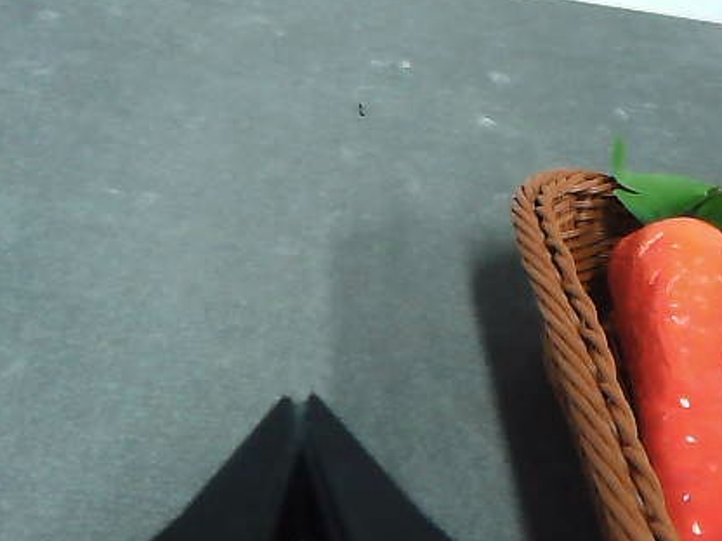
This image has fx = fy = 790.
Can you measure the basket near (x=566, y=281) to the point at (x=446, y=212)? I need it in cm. I get 15.3 cm.
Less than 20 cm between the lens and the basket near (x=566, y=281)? Nope
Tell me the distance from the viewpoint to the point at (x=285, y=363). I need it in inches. About 11.8 in from the camera.
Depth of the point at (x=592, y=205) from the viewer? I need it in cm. About 31.4 cm.
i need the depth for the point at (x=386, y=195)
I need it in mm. Estimated at 410 mm.
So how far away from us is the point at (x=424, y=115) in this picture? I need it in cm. Its depth is about 49.2 cm.
